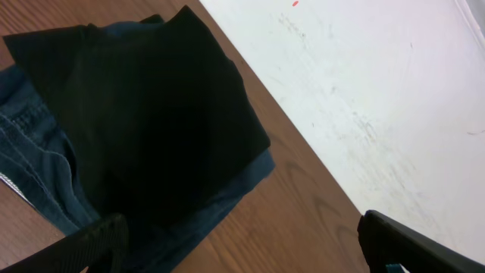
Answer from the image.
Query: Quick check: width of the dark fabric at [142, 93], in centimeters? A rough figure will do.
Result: 18 cm
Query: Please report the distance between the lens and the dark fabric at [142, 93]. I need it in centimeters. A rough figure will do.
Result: 25 cm
